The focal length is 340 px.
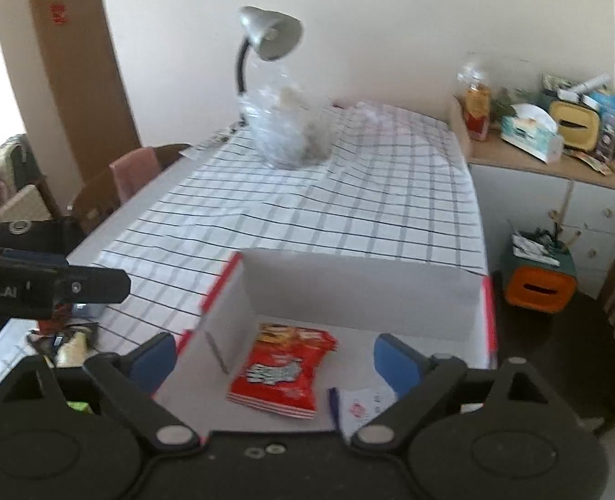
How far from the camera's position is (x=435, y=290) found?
34.7 centimetres

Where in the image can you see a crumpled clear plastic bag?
(288, 129)

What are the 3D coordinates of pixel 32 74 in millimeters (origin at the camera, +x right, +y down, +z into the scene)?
(-1762, -1178, 1458)

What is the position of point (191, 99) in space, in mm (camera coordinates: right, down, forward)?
(-441, -592, 1184)

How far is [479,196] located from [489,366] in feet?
2.03

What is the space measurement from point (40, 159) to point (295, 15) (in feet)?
6.21

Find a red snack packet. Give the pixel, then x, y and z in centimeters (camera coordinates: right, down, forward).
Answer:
(283, 368), at (-2.4, 12.7, 34.9)

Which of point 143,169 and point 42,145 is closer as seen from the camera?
point 143,169

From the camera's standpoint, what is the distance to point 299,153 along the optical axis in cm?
78.5

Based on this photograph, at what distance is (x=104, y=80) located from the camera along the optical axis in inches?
83.50

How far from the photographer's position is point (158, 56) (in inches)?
42.98

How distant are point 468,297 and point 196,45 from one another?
1207mm

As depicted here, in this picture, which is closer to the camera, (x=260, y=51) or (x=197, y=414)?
(x=197, y=414)

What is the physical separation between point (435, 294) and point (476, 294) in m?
0.05

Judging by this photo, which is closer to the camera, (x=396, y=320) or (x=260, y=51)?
(x=396, y=320)

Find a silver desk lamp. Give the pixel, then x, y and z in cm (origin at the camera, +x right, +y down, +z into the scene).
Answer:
(268, 32), at (-8.4, -52.6, 70.0)

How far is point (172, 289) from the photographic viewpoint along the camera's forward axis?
50.8 centimetres

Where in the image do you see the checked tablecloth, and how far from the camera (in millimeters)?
(330, 202), 646 millimeters

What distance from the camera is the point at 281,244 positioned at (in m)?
0.57

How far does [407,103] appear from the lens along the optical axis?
3.293 ft

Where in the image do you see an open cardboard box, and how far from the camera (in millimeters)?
[358,299], 387 millimeters

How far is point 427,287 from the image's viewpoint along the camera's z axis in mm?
348
